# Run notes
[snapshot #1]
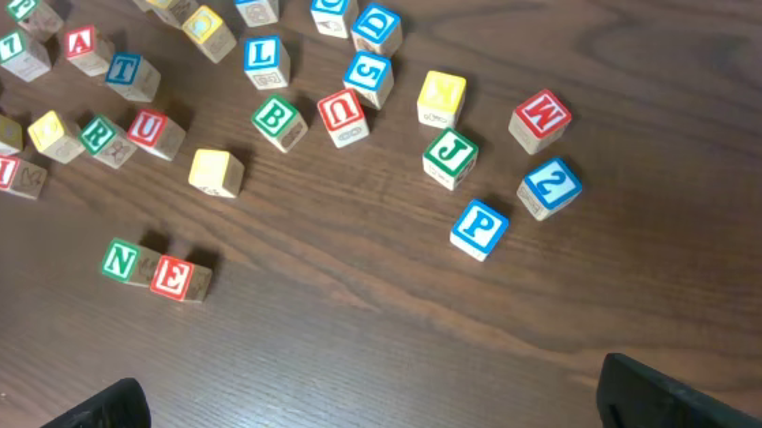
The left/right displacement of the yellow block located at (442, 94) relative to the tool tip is 61 mm to the right.
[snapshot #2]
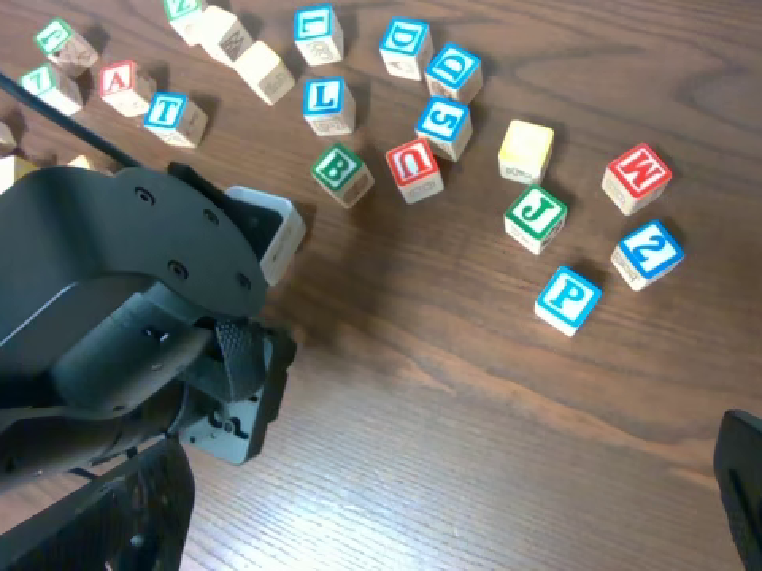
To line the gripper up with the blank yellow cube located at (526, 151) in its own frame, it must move 8 mm up.
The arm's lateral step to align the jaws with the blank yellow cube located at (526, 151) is 57 mm to the right.
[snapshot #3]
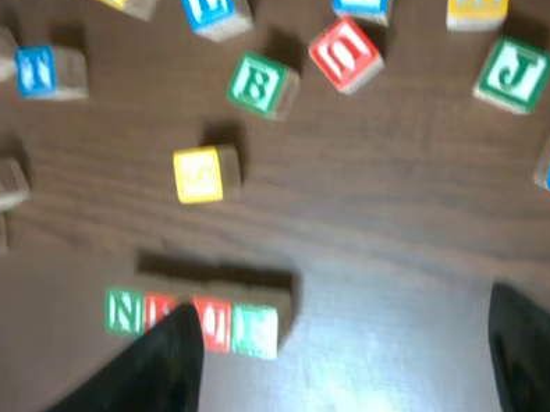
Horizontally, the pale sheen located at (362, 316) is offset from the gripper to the right.
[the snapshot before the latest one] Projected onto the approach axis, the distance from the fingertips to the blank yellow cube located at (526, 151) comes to 279 mm.
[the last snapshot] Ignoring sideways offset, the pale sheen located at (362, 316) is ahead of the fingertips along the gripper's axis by 152 mm.
